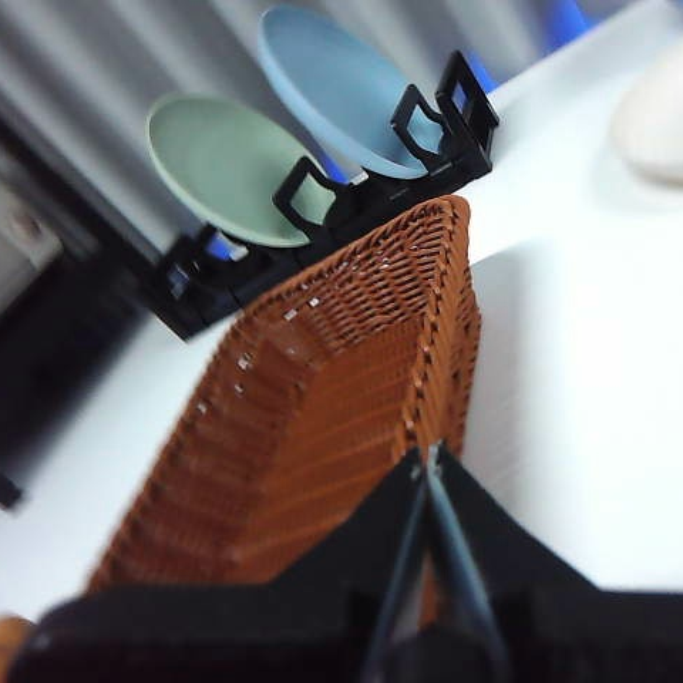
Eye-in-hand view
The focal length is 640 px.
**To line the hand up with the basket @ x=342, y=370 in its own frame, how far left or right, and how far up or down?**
Left: 5.7 cm, down: 9.8 cm.

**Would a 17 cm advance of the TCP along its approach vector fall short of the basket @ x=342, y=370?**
Yes.

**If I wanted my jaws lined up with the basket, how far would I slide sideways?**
Left: 5.7 cm.

